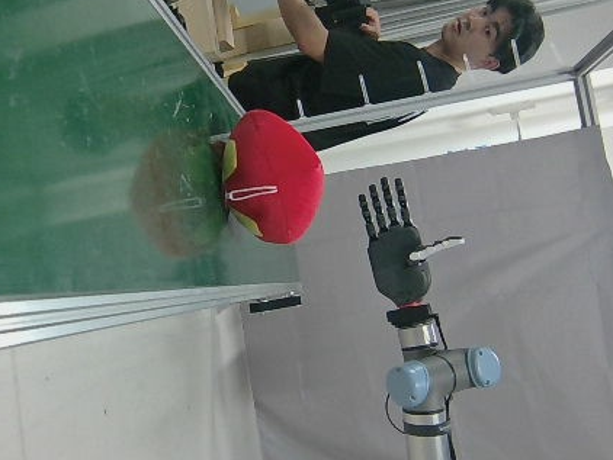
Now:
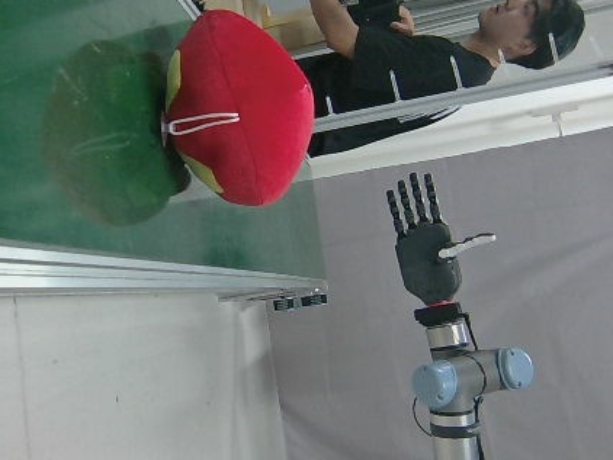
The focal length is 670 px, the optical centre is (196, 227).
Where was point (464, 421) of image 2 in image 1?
[435, 419]
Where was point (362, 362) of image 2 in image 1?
[334, 360]
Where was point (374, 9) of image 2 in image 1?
[342, 12]
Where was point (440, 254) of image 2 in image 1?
[411, 257]
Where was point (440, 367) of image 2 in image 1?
[413, 368]
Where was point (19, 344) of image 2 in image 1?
[14, 364]
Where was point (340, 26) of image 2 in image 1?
[310, 29]
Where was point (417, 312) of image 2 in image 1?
[389, 314]
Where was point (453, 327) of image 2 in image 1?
[424, 327]
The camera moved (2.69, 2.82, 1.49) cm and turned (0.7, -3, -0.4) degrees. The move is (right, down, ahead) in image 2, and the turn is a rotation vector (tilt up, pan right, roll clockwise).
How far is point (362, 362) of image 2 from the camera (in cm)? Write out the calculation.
Same point in image 1: (334, 360)
Lens distortion: small
Without the rotation = (334, 360) rotated by (-0.7, 3, 0.4) degrees = (370, 371)
Disparity in y = 371 − 362 = 9 px, too small to triangulate
Estimated depth ≈ 171.2 cm
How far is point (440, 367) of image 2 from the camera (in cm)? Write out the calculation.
Same point in image 1: (413, 368)
Lens distortion: small
Without the rotation = (413, 368) rotated by (-0.7, 3, 0.4) degrees = (452, 381)
Disparity in y = 381 − 367 = 14 px
Pixels from centre = 381 − 227 = 154 px
Depth = (focal length × move down − pixels from centre × move ahead) ÷ disparity = (670 × 2.82 − 154 × 1.49) ÷ 14 = (1889.4 − 229.46) ÷ 14 = 1659.94 ÷ 14 = 118.6 cm
